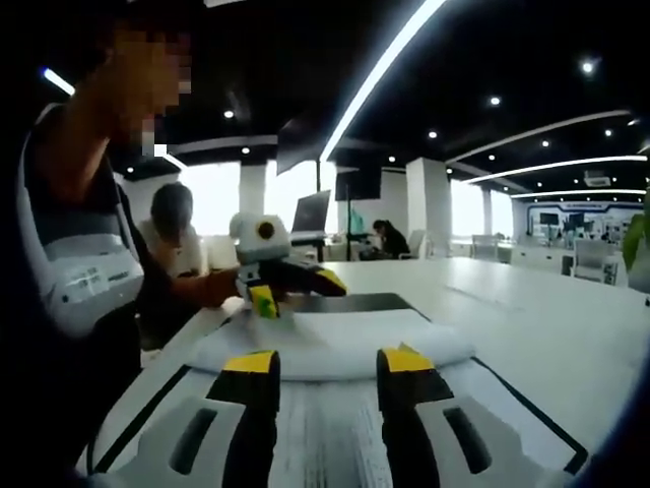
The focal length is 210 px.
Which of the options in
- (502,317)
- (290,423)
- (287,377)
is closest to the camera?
(290,423)

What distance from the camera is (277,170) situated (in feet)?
4.379

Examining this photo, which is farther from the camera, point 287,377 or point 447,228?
point 447,228

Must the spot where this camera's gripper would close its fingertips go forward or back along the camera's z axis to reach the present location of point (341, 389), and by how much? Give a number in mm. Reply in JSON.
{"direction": "forward", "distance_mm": 33}

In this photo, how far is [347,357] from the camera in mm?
214

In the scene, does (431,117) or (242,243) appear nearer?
(242,243)

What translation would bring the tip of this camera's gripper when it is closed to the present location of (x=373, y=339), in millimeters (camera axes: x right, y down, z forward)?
(47, 58, 129)

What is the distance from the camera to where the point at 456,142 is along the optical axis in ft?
11.157

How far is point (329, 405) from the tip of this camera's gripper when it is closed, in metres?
0.070

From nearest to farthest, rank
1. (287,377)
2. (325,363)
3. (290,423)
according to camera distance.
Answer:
(290,423) → (287,377) → (325,363)

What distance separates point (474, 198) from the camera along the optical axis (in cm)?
468.0

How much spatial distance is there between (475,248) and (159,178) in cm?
664.2

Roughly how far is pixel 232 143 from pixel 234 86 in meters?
1.714

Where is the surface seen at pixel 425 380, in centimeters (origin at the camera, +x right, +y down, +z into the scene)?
(4.1, 5.5, 7.3)

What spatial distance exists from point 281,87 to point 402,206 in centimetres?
379.1

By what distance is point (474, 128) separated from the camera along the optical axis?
8.920 ft

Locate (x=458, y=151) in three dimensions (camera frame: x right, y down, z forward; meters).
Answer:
(2.860, -2.174, 3.734)

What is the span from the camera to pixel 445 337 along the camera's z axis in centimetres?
22.2

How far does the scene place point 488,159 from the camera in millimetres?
3704

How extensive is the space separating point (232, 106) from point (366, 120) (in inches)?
89.04

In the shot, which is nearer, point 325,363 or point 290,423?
point 290,423

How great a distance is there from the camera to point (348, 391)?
15.7 centimetres

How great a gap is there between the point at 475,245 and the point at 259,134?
165.20 inches

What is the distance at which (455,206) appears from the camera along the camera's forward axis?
464.2 cm

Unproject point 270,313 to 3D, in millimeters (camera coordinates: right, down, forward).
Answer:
(-52, 56, 183)

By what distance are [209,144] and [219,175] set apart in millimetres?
838

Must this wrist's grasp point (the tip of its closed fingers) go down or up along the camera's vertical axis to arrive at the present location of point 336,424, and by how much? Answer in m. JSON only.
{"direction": "down", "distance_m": 0.070}
